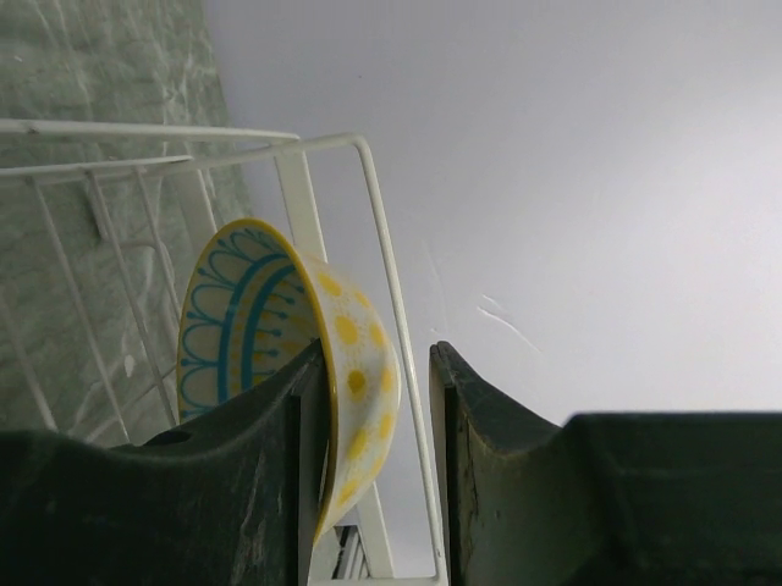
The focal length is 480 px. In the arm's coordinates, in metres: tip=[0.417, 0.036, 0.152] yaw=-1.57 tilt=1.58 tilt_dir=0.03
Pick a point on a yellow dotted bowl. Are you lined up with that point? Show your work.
Yellow dotted bowl: pixel (262, 298)
Going straight down, the gripper lands at: (368, 346)
Offset right in the picture ≈ 0.016 m (measured parallel to the ground, though from here the point appears left of the landing spot)
Offset up in the picture ≈ 0.043 m
Picture right, in the arm's axes = (cos(yaw), sin(yaw)) = (cos(-1.57), sin(-1.57)) = (0.001, -1.000)
Picture up, in the arm's axes = (-sin(yaw), cos(yaw)) = (1.000, 0.001)
Move = offset right * picture right + offset up * picture up = 0.016 * (0.001, -1.000) + 0.043 * (1.000, 0.001) = (0.043, -0.016) m
Target = tip + move = (0.417, 0.036) + (0.043, -0.016) = (0.460, 0.020) m
Length of the move = sqrt(0.043^2 + (-0.016)^2) = 0.046 m
Lined up (within 0.02 m)? 0.046 >= 0.02, so no
